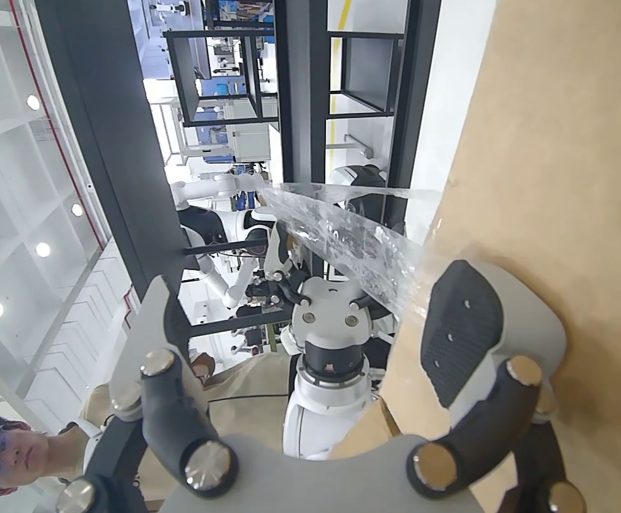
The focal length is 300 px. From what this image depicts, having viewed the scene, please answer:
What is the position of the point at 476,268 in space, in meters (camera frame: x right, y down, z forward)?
(0.050, 0.005, 0.088)

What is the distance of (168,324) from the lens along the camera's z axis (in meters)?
0.099

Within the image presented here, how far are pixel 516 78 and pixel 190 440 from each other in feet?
0.393

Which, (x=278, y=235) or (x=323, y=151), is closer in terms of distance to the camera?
(x=278, y=235)

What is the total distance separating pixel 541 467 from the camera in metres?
0.066

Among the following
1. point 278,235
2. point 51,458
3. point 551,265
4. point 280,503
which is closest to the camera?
point 280,503

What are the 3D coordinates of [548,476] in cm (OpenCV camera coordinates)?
(5.5, 5.2, 6.5)

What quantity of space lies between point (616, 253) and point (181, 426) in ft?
0.350

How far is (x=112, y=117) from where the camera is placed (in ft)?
1.628

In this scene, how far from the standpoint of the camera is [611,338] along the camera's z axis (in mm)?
68

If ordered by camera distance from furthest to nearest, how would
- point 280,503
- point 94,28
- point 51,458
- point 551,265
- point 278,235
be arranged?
point 51,458 > point 94,28 > point 278,235 > point 551,265 > point 280,503

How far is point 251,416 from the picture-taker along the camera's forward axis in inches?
30.74

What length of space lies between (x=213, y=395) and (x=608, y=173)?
36.90 inches

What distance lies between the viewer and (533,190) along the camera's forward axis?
80mm

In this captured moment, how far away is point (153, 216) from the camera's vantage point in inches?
25.32

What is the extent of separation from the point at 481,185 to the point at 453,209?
1.6cm

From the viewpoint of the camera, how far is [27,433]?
30.91 inches

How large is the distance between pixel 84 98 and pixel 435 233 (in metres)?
0.508

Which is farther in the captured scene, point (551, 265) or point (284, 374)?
point (284, 374)

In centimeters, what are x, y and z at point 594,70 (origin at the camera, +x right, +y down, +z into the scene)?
(6.5, -4.3, 5.9)

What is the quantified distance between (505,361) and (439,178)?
1.076ft

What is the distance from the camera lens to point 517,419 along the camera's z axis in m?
0.061

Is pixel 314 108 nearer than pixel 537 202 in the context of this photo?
No
